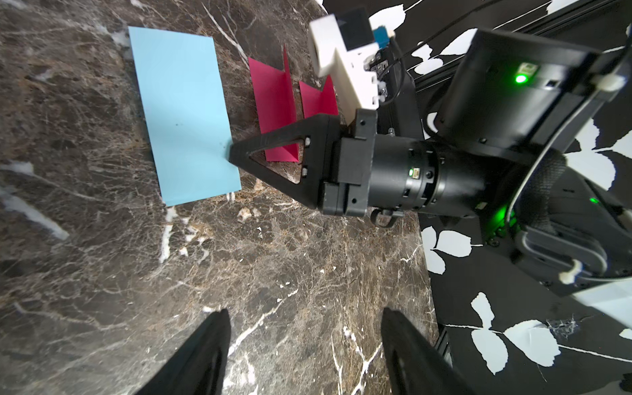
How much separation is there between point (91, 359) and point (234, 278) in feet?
0.32

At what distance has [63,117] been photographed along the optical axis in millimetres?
131

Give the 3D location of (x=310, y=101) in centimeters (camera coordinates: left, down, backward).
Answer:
(1.0, -13.6, -33.9)

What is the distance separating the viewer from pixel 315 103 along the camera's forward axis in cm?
35.1

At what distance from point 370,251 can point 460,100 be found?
31.6 centimetres

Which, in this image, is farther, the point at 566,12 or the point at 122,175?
the point at 566,12

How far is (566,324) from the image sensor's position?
57.3 cm

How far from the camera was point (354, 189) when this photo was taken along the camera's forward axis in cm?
13.8

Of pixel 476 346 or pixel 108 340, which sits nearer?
pixel 108 340

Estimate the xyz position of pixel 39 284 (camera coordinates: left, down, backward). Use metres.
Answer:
(0.148, 0.044, -0.116)

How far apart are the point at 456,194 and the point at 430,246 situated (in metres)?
0.66

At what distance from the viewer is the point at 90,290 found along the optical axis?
131mm

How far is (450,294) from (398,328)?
0.77 meters

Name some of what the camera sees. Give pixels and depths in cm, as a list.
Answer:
- blue paper (186, 115): 17.1 cm

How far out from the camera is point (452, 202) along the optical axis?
0.16 meters

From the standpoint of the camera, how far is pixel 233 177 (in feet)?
0.64

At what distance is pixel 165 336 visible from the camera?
0.512ft
